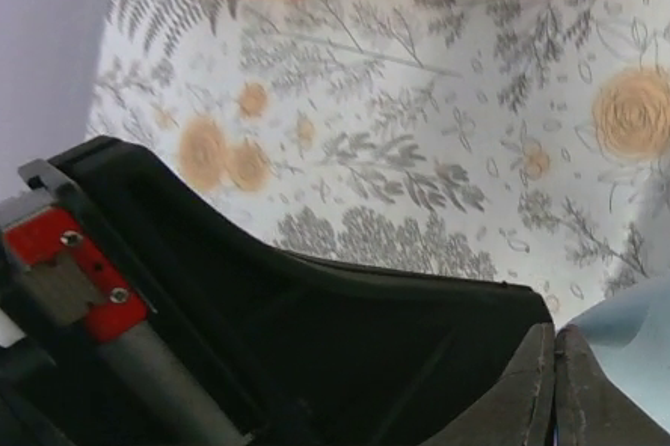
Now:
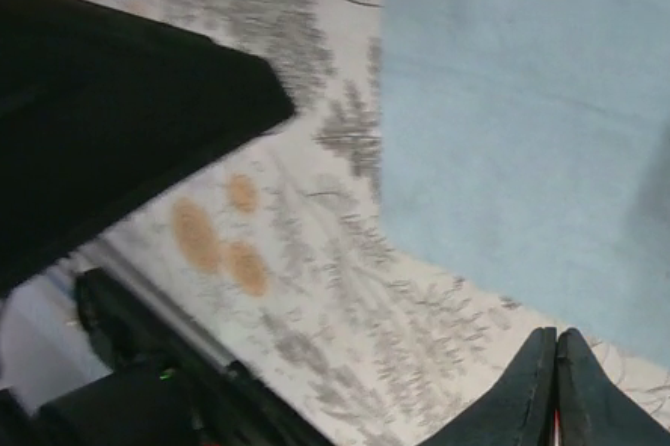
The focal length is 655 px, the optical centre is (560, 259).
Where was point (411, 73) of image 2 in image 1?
hidden
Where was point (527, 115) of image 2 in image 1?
hidden
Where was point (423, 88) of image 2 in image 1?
hidden
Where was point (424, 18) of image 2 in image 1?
hidden
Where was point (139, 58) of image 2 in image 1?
moved
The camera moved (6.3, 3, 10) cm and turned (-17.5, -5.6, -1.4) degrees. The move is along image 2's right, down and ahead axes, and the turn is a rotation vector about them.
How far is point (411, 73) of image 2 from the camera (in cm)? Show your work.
In image 1: hidden, so can't triangulate
Depth by eye ≈ 21.7 cm
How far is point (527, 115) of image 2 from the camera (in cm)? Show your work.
In image 1: hidden, so can't triangulate
Depth by eye ≈ 19.9 cm
